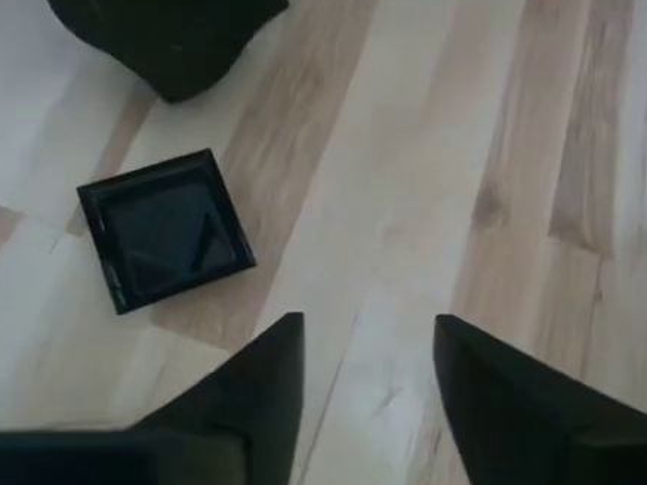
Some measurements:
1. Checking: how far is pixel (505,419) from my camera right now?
7.3 centimetres
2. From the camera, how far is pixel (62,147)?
23.6 centimetres
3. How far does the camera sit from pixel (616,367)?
24.5 centimetres
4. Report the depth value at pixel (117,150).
23.9 centimetres
